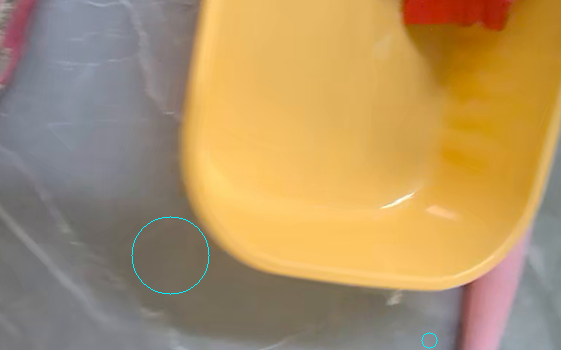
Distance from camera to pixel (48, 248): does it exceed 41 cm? no
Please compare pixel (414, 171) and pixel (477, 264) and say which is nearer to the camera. pixel (477, 264)
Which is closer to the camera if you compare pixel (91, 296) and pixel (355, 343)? pixel (91, 296)
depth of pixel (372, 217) ~27.8 cm
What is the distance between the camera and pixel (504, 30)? ~24.9 cm
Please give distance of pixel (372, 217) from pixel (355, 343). ~7.4 cm
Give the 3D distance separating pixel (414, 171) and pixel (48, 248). ~19.9 cm
